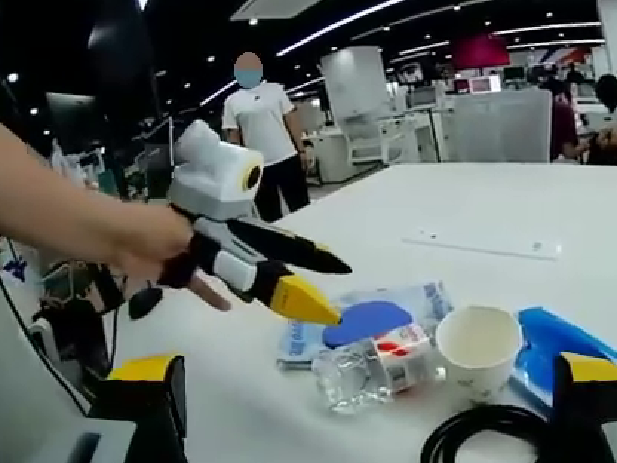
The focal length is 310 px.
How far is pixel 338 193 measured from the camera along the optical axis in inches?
42.28

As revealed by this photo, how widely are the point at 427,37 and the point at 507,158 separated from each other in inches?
200.20

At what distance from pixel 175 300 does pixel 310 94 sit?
17.327ft

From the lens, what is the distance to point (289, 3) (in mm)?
2848

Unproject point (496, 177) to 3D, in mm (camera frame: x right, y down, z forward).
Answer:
(556, -162, 810)

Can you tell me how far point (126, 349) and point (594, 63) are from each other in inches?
251.19

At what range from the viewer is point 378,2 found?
3.37 m

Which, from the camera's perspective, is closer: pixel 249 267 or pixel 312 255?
pixel 249 267

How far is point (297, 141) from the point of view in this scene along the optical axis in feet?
6.74

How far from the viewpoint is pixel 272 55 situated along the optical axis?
4888mm

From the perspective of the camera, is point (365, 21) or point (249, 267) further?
point (365, 21)

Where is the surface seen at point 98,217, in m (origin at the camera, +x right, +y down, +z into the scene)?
(-0.176, -0.009, 0.219)

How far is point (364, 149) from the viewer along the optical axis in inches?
124.42

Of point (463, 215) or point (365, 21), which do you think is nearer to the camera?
point (463, 215)

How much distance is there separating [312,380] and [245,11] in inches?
143.24

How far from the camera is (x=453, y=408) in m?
0.24

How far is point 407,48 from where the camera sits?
4.85 meters

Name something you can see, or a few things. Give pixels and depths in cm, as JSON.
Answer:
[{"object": "white shirt", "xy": [261, 132], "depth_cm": 191.7}]
